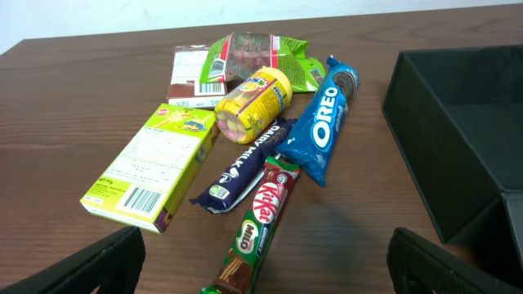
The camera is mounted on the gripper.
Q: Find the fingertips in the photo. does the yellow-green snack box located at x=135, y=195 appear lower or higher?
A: Higher.
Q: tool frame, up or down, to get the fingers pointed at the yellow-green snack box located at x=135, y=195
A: Down.
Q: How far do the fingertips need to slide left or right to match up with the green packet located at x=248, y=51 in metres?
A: 0.024 meters left.
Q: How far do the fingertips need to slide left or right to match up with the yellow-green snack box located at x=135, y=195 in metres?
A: 0.116 meters left.
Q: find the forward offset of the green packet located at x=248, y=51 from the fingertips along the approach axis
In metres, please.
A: 0.347 meters.
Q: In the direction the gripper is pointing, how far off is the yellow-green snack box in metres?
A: 0.125 meters.
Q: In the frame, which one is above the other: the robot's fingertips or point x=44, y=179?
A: Point x=44, y=179.
